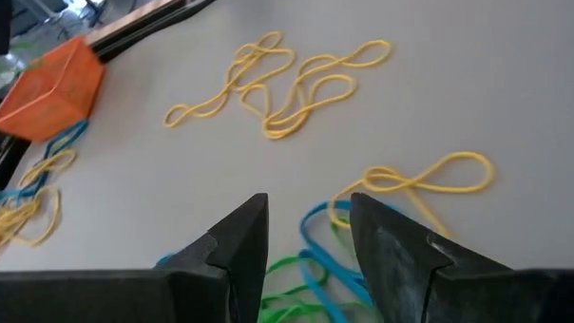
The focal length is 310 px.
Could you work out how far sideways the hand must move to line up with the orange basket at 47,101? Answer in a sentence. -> Lining my fingers up with the orange basket at 47,101 takes a sideways move of 30 centimetres left.
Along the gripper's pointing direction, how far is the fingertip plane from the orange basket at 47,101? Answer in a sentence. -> The forward offset of the orange basket at 47,101 from the gripper's fingertips along the approach axis is 28 centimetres.
